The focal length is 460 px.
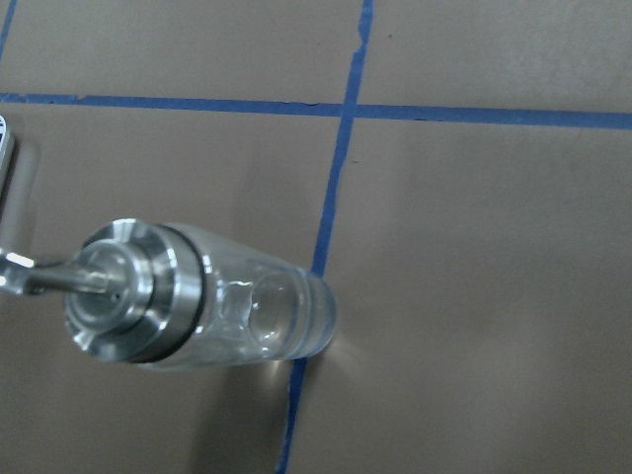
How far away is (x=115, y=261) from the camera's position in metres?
0.16

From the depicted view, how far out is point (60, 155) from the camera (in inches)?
16.39

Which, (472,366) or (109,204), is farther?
(109,204)

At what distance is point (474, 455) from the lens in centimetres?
26.4

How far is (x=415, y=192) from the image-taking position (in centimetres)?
30.2

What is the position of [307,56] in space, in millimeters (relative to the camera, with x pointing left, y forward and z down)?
(7, 349, -137)

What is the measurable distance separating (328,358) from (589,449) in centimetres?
15.5

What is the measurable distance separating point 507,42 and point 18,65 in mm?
459

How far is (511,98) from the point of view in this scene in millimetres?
293

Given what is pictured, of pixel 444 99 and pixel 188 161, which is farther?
pixel 188 161

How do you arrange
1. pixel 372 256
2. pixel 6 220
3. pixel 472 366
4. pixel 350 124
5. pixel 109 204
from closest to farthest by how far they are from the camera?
pixel 472 366, pixel 372 256, pixel 350 124, pixel 109 204, pixel 6 220

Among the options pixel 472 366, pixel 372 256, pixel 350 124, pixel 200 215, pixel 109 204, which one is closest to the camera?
pixel 472 366

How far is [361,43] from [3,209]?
0.36 metres

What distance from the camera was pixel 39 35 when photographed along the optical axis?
0.46 meters

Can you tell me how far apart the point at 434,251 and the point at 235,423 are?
0.18m

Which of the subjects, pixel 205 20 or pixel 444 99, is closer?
pixel 444 99

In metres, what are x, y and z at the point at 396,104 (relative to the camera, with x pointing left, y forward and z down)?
(-0.055, 0.317, -0.091)

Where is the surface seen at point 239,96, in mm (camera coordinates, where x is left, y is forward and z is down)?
(62, 363, -111)

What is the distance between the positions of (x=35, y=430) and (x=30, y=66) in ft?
1.12

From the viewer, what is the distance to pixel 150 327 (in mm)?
161

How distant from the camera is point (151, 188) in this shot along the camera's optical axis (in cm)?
37.5

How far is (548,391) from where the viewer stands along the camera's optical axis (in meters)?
0.26

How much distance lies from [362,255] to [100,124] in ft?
0.89
